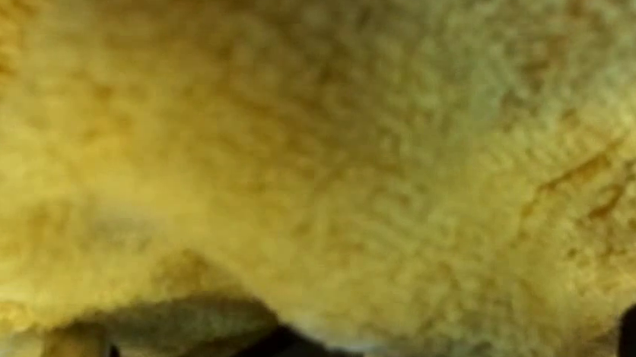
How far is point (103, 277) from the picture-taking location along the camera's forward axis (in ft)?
0.362

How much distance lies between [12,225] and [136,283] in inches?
0.93

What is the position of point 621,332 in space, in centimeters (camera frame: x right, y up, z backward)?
(6.6, -3.4, -11.5)

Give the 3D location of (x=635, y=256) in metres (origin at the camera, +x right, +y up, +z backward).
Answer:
(0.060, -0.015, -0.101)

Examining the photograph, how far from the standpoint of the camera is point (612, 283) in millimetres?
104

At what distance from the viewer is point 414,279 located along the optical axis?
96 mm

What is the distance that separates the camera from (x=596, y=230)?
10.0 cm

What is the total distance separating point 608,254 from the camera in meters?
0.101

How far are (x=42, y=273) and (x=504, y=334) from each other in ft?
0.277

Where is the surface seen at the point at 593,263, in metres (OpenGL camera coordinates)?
(0.053, -0.016, -0.102)

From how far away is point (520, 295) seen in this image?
0.319 ft

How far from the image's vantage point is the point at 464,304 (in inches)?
3.79

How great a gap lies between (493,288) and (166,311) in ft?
0.214

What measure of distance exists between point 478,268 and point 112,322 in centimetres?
7.3

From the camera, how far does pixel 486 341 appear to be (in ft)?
0.314

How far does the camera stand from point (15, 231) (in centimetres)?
10.4
